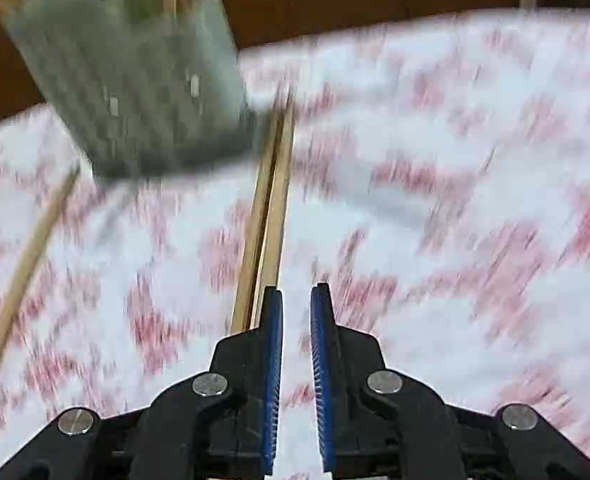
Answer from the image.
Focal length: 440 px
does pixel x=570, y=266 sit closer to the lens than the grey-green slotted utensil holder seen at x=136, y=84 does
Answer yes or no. Yes
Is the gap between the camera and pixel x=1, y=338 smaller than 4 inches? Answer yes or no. No
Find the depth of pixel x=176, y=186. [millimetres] Approximately 283 millimetres
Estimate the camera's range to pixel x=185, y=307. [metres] Approximately 0.220 metres
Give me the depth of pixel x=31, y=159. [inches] Approximately 14.1 inches
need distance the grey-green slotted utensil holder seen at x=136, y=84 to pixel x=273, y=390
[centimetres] Approximately 20.4 centimetres
